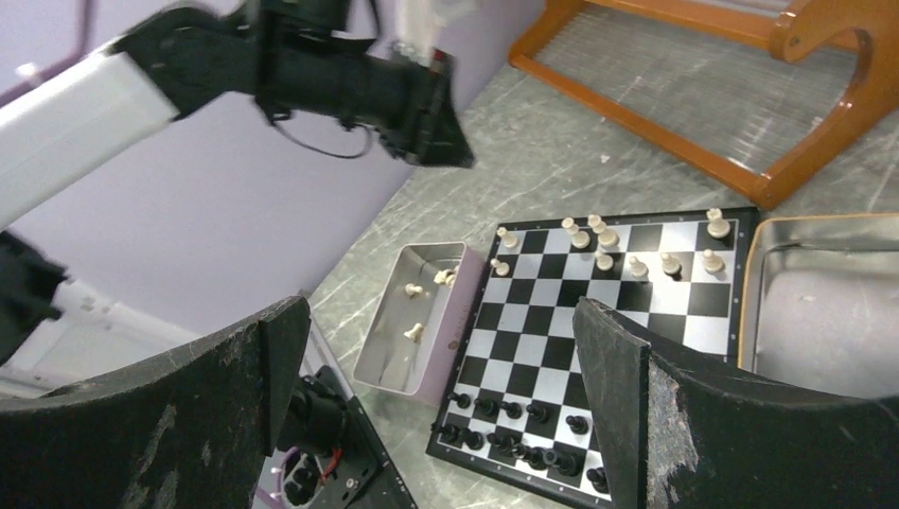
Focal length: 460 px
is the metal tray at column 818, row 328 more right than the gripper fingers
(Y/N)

Y.

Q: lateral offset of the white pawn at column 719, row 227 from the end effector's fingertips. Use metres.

0.240 m to the right.

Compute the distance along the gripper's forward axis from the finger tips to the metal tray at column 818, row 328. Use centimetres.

Approx. 9.8 cm.

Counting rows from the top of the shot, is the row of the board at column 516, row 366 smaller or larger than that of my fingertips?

Larger.

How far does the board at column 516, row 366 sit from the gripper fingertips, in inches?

Approx. 13.3 in.

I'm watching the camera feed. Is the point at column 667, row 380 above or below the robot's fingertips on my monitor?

Below.

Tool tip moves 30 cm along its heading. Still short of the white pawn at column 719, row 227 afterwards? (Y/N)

N.

